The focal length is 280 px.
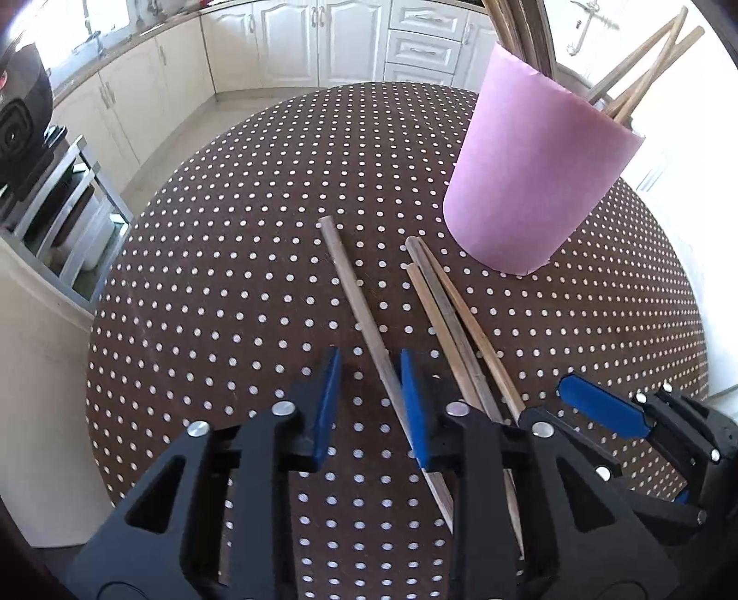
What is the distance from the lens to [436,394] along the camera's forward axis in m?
0.085

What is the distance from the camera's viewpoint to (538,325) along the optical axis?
13.8 centimetres

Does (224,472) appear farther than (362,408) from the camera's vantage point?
No

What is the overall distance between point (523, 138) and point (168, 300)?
0.188 metres

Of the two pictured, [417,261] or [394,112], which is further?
[394,112]

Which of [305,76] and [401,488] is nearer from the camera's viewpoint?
[401,488]

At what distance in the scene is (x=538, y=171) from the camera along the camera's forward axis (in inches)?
3.70

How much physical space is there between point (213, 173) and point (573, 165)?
0.220 m

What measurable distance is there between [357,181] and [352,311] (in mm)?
90

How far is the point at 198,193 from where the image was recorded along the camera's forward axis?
0.167 metres

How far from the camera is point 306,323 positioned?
0.132m

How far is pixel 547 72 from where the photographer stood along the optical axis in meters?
0.064

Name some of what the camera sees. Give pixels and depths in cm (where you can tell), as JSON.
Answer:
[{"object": "pink cup", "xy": [535, 180], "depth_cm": 9.8}, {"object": "black appliance", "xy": [18, 124]}, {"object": "dotted brown table", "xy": [230, 258], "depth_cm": 14.4}, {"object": "metal rack", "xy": [60, 203]}]

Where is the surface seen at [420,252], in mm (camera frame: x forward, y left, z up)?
(148, -25, 18)

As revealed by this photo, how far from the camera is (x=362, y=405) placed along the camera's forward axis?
0.115 metres

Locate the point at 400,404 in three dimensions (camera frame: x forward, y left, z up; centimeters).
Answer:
(11.5, -1.2, -5.1)

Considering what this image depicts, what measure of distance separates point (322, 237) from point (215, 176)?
0.342ft

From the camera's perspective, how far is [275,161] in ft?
0.602
